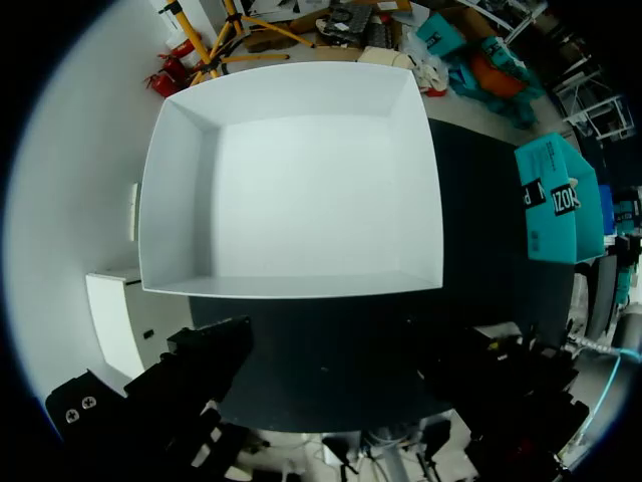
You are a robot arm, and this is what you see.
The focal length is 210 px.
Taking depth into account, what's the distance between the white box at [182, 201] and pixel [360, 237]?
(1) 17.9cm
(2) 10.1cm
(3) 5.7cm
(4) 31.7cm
4
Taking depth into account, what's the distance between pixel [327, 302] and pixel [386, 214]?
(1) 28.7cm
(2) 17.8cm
2
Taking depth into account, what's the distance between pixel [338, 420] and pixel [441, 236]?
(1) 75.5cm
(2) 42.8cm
2
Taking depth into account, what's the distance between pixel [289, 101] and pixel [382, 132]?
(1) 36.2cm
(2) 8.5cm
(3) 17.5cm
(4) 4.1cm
3
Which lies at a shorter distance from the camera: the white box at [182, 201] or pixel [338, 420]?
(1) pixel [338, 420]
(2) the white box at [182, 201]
2
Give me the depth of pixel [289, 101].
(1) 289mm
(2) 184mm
1
